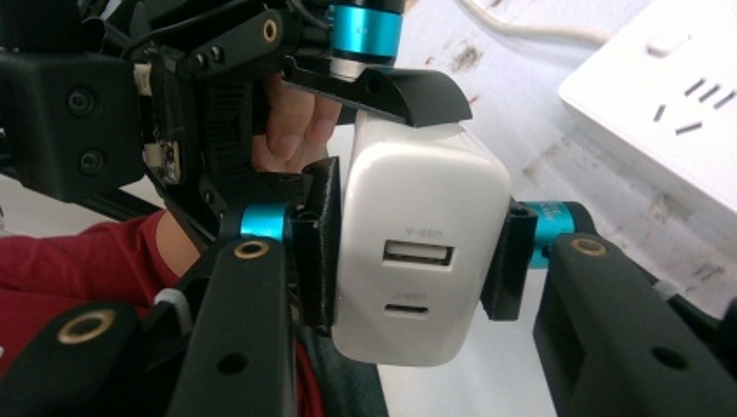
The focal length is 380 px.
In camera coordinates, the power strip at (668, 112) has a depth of 150 mm.
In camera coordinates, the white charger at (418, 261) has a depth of 76 mm.
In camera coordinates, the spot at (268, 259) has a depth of 71 mm.
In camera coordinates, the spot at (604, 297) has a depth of 61 mm.
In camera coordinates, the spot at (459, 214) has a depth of 69 mm.
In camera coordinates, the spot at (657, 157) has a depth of 145 mm.
